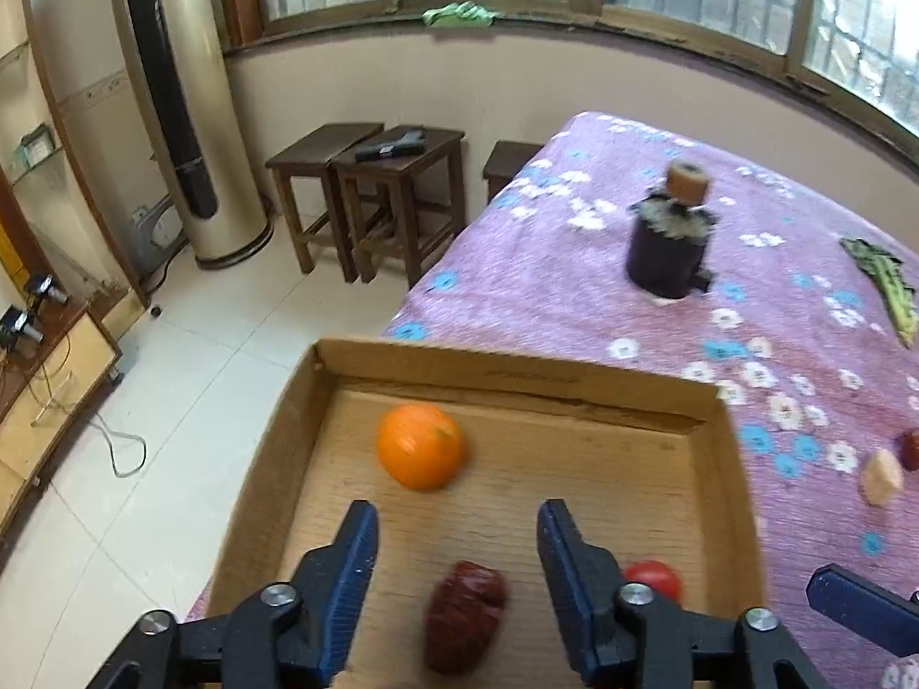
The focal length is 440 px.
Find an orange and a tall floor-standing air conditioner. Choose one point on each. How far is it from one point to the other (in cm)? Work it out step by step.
Orange: pixel (420, 446), depth ≈ 17.1 cm
Tall floor-standing air conditioner: pixel (189, 105), depth ≈ 105.4 cm
Difference across the image ≈ 140.0 cm
Depth difference = 105.4 − 17.1 = 88.3 cm
Straight-line distance = √(difference across the image² + depth difference²) = √(140.0² + 88.3²) = 165.5 cm
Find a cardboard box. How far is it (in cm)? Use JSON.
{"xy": [514, 370], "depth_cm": 19.8}
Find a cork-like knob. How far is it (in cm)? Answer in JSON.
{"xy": [687, 184], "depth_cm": 23.3}
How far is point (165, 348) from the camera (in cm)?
135.2
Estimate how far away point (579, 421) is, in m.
0.215
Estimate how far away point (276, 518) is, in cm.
16.7
